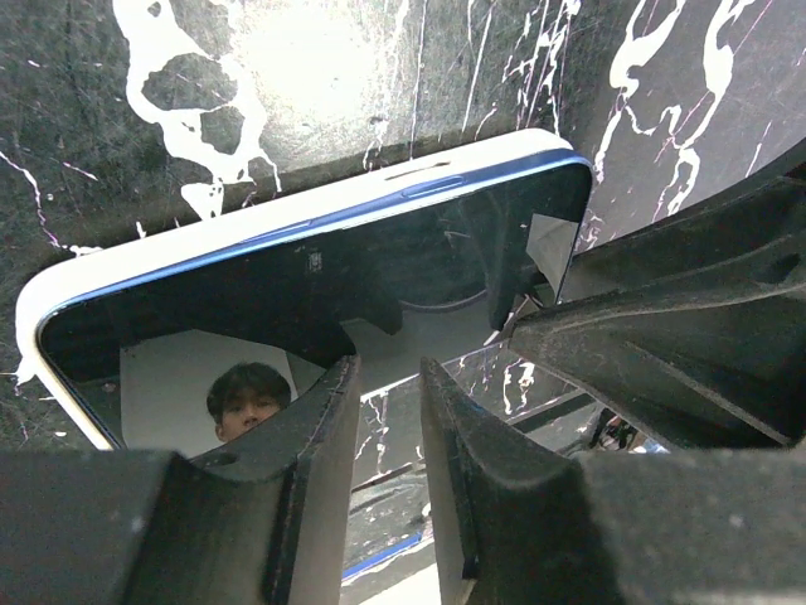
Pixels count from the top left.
the phone @ (401, 264) distance along gripper axis ... 1.3cm
